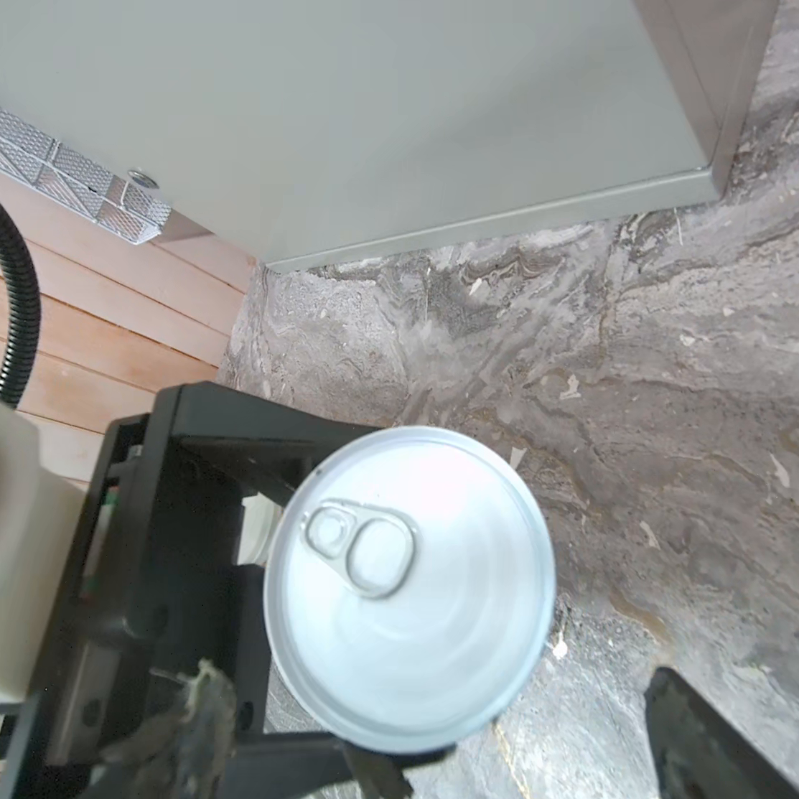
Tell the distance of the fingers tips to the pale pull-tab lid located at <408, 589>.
32 mm
